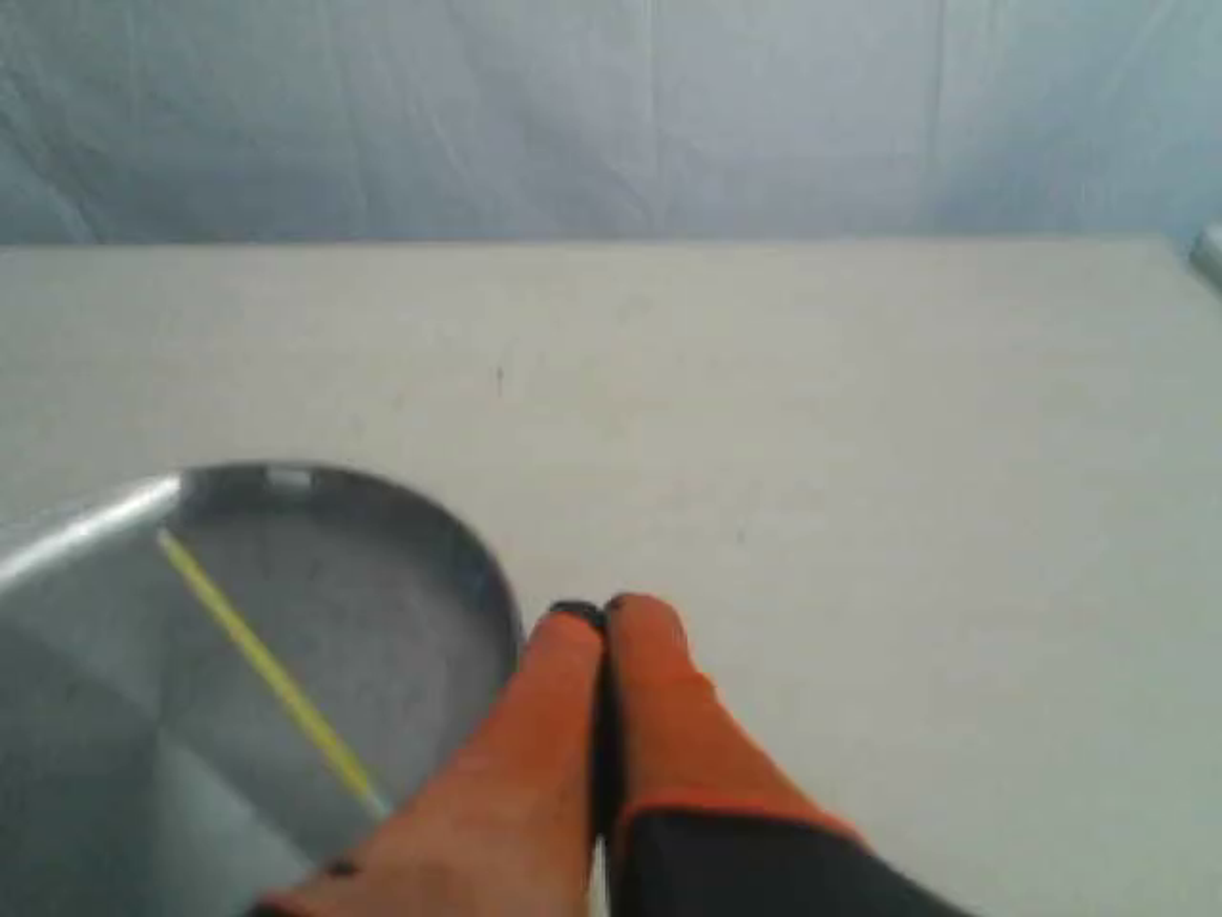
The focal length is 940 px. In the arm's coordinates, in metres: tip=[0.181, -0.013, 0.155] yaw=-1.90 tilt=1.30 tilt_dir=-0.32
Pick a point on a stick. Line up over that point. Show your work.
Stick: pixel (258, 661)
Where the gripper would land: below the image
Gap right in the image ~ -0.136 m
Gap up in the image ~ 0.156 m
Image right, in the arm's axes = (cos(yaw), sin(yaw)) = (cos(-1.90), sin(-1.90)) = (-0.323, -0.946)
Image up, in the arm's axes = (-sin(yaw), cos(yaw)) = (0.946, -0.323)
Move = gap right * image right + gap up * image up = -0.136 * (-0.323, -0.946) + 0.156 * (0.946, -0.323) = (0.192, 0.078) m
Target = tip + move = (0.181, -0.013) + (0.192, 0.078) = (0.373, 0.065) m
Distance to move = sqrt(0.192**2 + 0.078**2) = 0.207 m
Lined up to begin with (within 0.02 m)? 0.207 >= 0.02, so no
